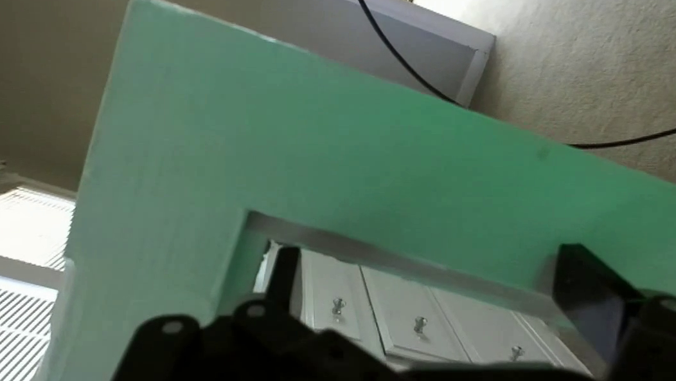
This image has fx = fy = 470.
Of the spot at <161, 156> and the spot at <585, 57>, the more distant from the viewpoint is the spot at <585, 57>.
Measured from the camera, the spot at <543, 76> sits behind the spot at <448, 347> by 831 millimeters.
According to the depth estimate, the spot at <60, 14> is 1707 millimeters from the camera.
